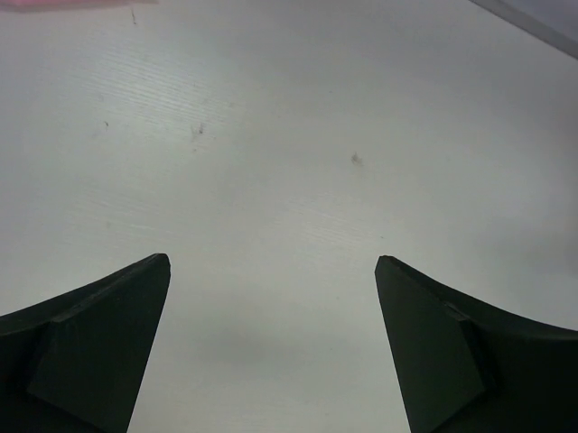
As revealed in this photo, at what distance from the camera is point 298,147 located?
0.424m

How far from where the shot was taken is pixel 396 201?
0.466m

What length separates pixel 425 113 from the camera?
1.537 ft

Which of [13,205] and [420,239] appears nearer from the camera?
[13,205]

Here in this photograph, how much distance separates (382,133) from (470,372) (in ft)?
1.363

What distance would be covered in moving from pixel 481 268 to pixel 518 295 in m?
0.088

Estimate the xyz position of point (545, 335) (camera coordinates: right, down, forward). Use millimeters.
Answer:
(47, 20, 63)

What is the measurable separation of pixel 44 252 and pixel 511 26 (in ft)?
2.172

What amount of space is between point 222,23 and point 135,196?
8.44 inches

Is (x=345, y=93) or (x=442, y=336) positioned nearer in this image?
(x=442, y=336)

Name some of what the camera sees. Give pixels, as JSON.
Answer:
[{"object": "thin strip", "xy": [54, 0]}]

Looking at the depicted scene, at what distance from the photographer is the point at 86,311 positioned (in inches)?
3.46

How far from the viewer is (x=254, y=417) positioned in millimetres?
434

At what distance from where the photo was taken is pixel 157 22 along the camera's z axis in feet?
1.218

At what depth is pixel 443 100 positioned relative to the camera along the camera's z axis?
1.558 ft

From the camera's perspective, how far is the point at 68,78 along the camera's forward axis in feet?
1.157

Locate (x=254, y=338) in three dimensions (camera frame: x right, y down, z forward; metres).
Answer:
(-0.038, 0.141, 0.427)

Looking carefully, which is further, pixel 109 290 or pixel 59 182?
pixel 59 182
